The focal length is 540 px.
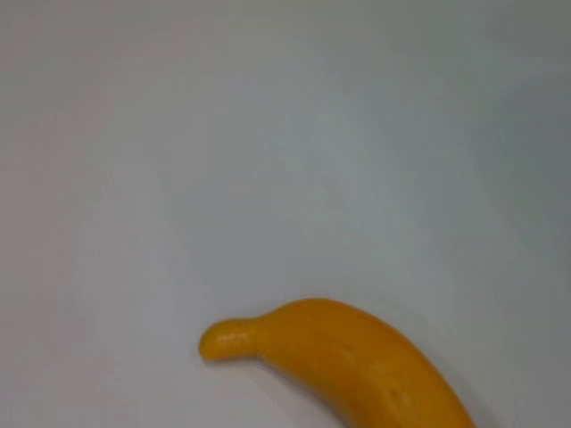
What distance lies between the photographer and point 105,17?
39.5cm

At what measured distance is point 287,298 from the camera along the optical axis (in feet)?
0.812

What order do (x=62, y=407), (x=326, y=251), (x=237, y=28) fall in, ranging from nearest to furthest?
(x=62, y=407) → (x=326, y=251) → (x=237, y=28)

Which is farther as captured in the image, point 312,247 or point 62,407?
point 312,247

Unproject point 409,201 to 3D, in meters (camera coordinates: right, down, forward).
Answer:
(0.065, -0.008, 0.272)

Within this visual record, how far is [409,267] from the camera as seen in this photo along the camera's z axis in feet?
0.823

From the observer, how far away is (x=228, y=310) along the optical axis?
24.7 cm

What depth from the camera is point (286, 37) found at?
1.192 ft

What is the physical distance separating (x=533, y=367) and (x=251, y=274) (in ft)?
0.411

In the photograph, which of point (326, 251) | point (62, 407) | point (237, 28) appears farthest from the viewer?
point (237, 28)

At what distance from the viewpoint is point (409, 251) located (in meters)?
0.256

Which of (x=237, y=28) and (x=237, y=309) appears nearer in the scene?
(x=237, y=309)

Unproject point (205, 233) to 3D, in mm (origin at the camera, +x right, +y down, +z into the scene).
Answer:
(-37, 8, 272)

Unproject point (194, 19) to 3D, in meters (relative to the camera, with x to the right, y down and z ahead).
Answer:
(-0.060, -0.139, 0.386)

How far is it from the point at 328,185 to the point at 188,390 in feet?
0.399

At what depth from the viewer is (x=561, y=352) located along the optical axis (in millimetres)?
224

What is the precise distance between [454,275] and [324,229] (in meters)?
0.064

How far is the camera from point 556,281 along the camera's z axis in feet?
0.794

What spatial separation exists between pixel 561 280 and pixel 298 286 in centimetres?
11.6

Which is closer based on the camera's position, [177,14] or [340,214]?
[340,214]

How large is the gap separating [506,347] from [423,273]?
45 mm

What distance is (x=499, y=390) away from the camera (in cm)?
21.7

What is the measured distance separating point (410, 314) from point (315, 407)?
58 millimetres
